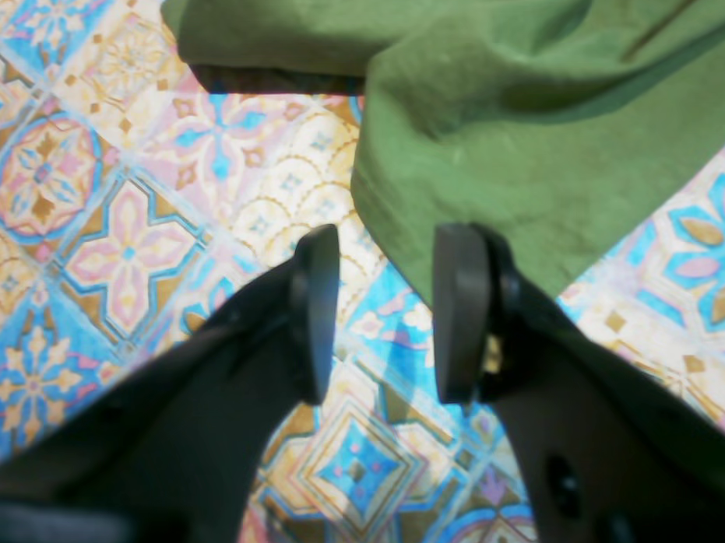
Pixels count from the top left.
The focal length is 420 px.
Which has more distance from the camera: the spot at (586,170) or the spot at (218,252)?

the spot at (218,252)

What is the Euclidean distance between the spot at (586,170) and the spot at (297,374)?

6.6 inches

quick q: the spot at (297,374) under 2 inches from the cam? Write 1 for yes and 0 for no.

0

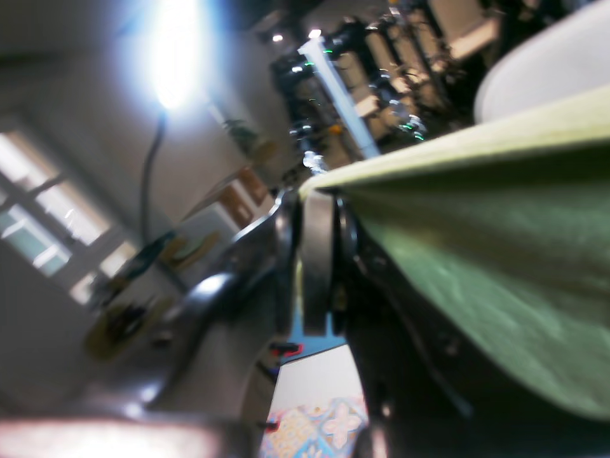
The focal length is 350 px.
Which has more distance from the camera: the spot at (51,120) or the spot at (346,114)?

the spot at (51,120)

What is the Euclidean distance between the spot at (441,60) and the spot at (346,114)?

62.6 inches

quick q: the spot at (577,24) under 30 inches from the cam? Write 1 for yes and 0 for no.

1

